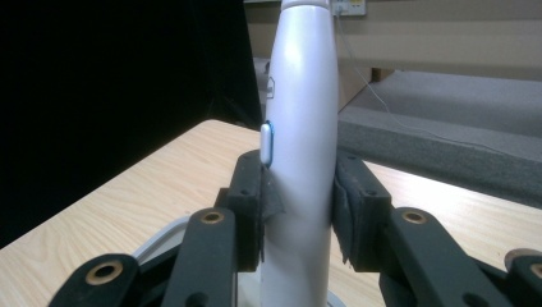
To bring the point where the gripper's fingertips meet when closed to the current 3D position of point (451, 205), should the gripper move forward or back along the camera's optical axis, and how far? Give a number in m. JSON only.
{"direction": "forward", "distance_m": 0.208}

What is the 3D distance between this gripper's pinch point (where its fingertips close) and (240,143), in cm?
38.6

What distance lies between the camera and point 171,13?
96.9 centimetres

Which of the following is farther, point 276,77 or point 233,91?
point 233,91

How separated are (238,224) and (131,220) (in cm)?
36.6

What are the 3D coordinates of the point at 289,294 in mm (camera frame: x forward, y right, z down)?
(93, 6, 47)

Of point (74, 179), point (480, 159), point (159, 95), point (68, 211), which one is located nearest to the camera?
point (68, 211)

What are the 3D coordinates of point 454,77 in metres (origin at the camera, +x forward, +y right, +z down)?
(1.859, 1.240, -0.512)

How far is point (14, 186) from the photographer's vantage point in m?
0.72

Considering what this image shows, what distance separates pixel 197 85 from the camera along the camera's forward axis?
3.738 ft

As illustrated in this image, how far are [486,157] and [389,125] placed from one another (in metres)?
0.46

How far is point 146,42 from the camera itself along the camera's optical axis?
92.1 cm

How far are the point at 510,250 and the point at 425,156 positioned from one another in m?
1.24

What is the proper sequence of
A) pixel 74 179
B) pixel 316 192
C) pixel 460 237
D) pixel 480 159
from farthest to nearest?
pixel 480 159, pixel 74 179, pixel 460 237, pixel 316 192

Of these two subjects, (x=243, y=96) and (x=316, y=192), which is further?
(x=243, y=96)

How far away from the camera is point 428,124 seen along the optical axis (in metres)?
1.47

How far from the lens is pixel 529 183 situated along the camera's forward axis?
116.2 centimetres

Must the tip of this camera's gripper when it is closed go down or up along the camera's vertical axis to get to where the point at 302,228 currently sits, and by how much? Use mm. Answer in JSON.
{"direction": "down", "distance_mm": 18}

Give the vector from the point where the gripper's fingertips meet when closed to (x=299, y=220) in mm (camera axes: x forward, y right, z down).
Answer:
(-24, 1, 15)

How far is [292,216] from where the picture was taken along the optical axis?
0.09 m

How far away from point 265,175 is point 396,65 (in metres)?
1.47

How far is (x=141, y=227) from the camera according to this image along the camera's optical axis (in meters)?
0.37

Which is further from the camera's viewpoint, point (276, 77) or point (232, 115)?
point (232, 115)

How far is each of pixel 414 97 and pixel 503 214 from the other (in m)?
1.61

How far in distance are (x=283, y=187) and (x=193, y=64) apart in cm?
111.7

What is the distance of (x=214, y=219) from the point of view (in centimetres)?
7.1

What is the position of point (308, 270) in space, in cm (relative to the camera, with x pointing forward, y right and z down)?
(9.2, 1.3, 3.9)
